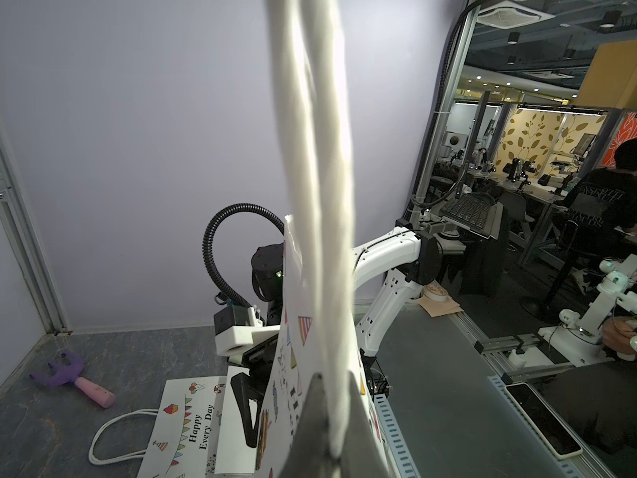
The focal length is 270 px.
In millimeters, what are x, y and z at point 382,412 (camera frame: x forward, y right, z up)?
(649, 157, -391)

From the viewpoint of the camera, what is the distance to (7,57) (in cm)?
51.7

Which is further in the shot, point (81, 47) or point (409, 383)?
point (409, 383)

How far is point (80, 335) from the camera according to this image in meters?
0.731

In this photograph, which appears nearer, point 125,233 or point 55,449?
point 55,449

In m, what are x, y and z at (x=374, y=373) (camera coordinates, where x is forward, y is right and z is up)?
(0.731, 0.154, -0.343)

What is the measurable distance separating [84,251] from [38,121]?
0.288 meters

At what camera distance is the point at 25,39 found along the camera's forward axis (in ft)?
1.678

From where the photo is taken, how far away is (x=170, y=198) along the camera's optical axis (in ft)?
2.237

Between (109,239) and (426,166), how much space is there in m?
0.870

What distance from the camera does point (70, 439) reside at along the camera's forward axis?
0.536 m

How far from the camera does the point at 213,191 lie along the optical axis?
2.280 feet

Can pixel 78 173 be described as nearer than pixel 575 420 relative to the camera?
Yes

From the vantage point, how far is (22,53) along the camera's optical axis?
0.519 metres

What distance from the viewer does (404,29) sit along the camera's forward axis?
626mm

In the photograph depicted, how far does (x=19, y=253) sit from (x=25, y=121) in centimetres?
28.5

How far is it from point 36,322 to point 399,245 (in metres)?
0.910

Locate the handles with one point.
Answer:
(333, 166)
